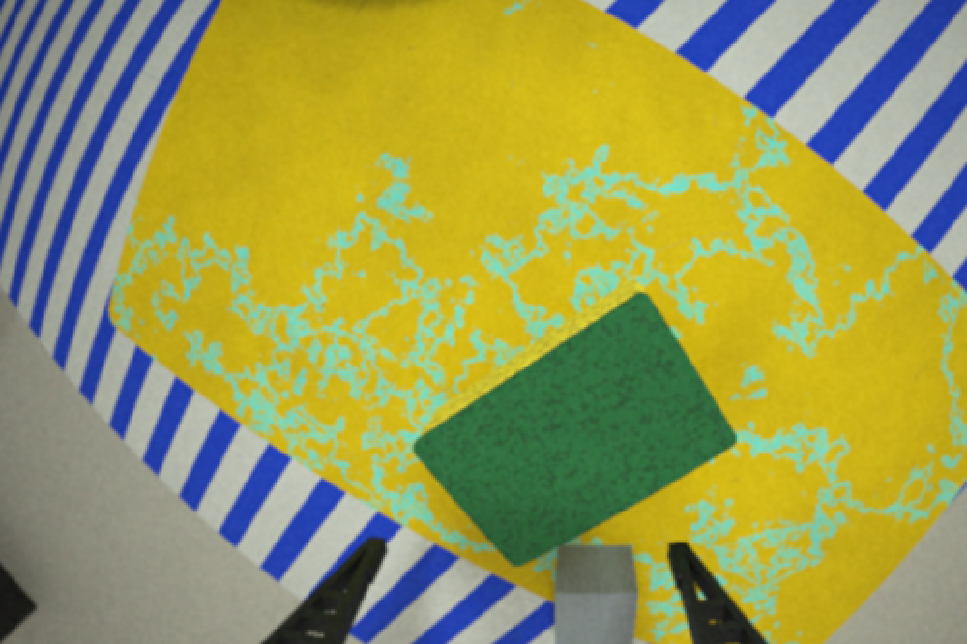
(1) Across and up/down, how far is the block located at [594, 596] from where the TCP is pointing? Use mm.
Solution: 22 mm to the right, 51 mm down
(2) What's the along-axis gap between the gripper tips and the block located at [594, 596]? Use mm.
Solution: 38 mm
(3) To center the sponge located at [575, 428] on the gripper's axis, what sideways and vertical motion is required? Use mm.
Solution: 14 mm to the right, 20 mm up
(4) How far is the sponge located at [575, 428] beyond where the jaws currently end, along the gripper axis? Use mm.
Solution: 36 mm
(5) Give the horizontal offset in the image from the fingertips to the point at [101, 322]. Use mm.
Solution: 216 mm to the left
(6) How far forward is the point at [161, 122], measured from the fingertips along where the gripper points? Use mm.
Solution: 77 mm
(7) Is the point at [37, 72] positioned less than 600 mm from the arm's fingertips?
Solution: yes
(8) Based on this wrist cam shot, is the point at [161, 122] left of where the TCP is now?
Solution: yes
